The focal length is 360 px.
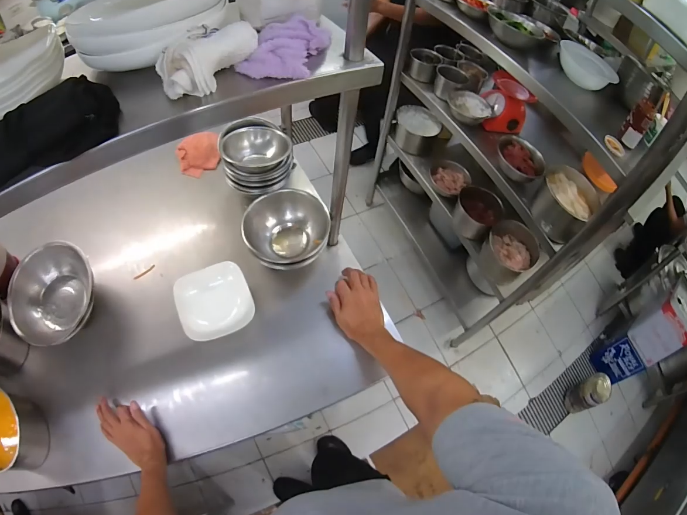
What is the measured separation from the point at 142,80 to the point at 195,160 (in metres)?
0.535

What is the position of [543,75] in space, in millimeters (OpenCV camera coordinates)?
(594, -505, 819)

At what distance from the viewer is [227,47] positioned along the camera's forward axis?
12.79 inches

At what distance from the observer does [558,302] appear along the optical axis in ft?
6.225

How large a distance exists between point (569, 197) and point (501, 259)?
1.157 ft

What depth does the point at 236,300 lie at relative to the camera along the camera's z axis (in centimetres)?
67.6

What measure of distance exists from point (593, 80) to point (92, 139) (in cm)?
113.6

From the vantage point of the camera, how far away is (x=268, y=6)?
0.388 meters

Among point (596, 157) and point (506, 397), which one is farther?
point (506, 397)

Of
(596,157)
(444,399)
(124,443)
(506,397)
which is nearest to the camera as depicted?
(444,399)

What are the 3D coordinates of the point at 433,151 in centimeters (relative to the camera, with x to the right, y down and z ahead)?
(41.1, -47.0, 153.4)

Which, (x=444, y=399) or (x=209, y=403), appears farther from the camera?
(x=209, y=403)

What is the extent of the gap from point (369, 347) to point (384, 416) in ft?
2.684

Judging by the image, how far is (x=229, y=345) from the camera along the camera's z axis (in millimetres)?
698

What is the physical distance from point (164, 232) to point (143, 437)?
495 millimetres

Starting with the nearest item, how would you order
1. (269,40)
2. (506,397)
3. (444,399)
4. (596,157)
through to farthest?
(269,40) → (444,399) → (596,157) → (506,397)

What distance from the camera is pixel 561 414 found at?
1.555 metres

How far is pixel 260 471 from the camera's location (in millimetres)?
1313

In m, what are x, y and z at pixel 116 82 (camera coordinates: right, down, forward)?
(-0.304, -0.240, 0.375)

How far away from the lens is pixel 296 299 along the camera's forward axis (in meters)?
0.747

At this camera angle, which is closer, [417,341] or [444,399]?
[444,399]

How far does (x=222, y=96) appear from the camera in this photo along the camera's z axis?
353 millimetres

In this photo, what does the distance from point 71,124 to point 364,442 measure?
1.458 m
